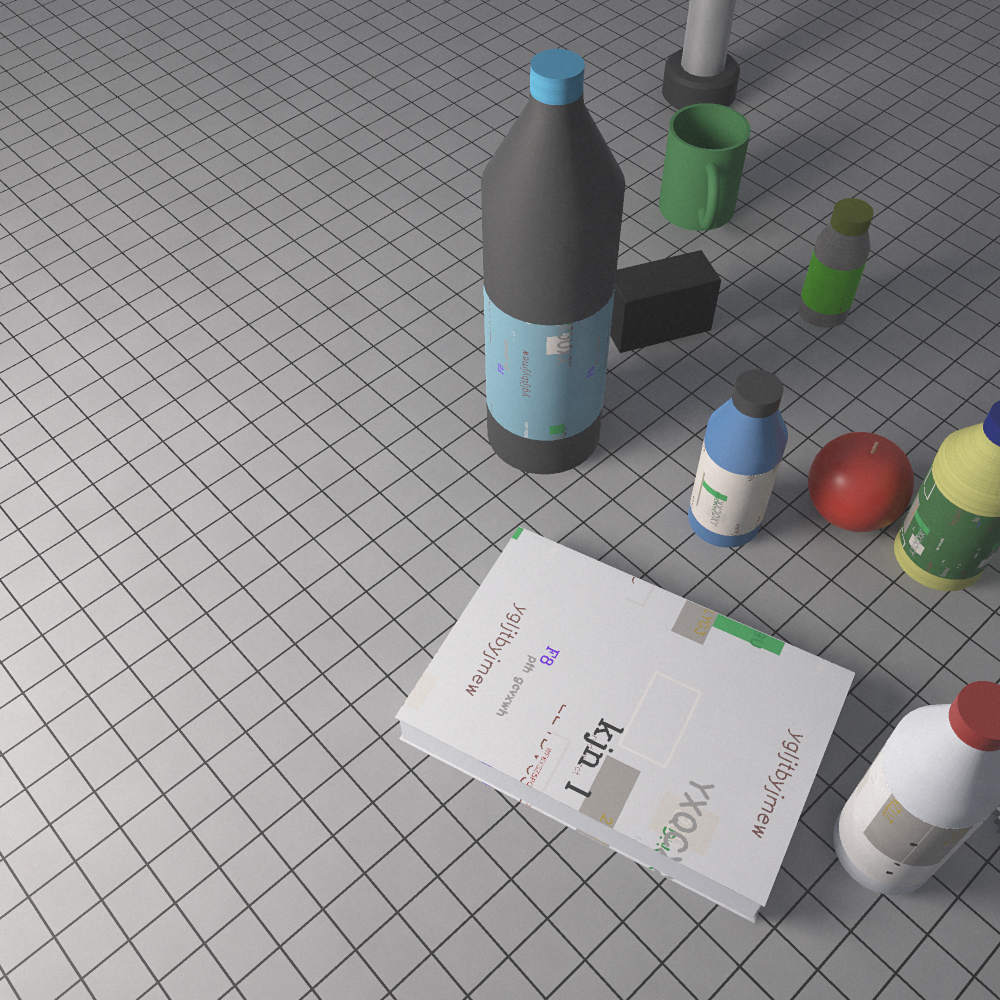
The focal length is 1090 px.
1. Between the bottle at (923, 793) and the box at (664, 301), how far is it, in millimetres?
I'd say 454 mm.
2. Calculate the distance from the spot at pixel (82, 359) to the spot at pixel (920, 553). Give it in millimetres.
That's roughly 668 mm.
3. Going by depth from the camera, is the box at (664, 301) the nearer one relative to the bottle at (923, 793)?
Nope
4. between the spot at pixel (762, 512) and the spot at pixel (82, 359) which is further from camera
The spot at pixel (82, 359), I'd say.
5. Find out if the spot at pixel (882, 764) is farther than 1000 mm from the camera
Nope
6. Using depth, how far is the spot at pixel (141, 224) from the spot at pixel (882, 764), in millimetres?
Just about 787 mm.
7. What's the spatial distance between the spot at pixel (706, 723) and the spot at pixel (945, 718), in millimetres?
About 167 mm, straight-line.
